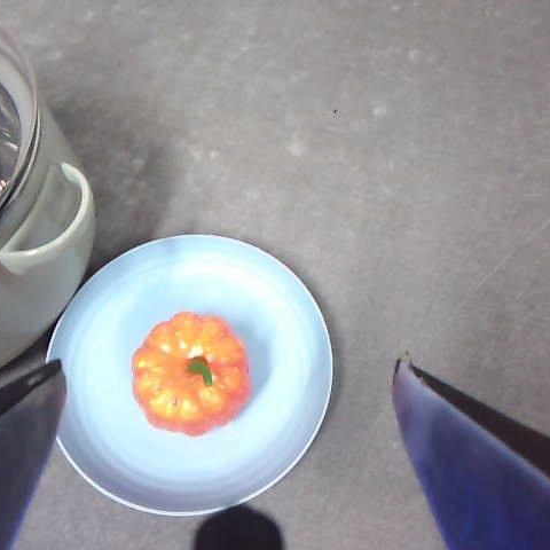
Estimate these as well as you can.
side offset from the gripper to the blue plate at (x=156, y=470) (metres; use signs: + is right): -0.05
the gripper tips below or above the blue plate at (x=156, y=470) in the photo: above
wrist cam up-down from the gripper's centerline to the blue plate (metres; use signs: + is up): -0.18
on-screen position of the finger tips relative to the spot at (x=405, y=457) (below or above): above
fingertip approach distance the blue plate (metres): 0.16
